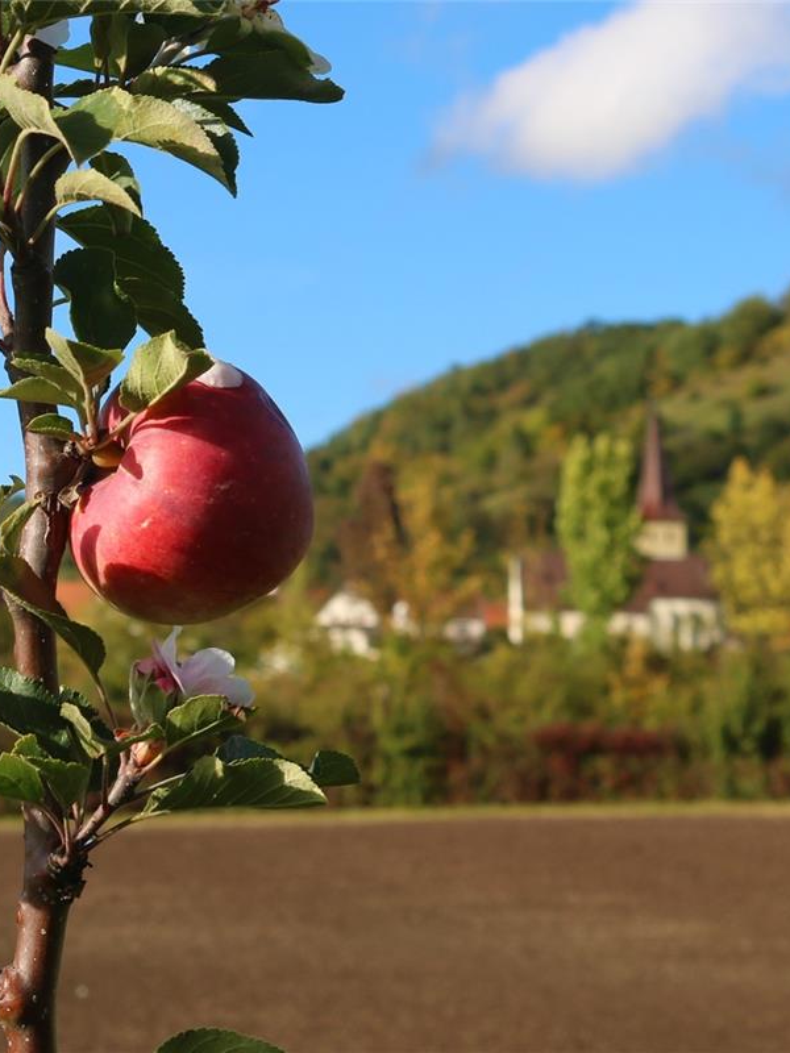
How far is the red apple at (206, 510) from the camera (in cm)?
104.5
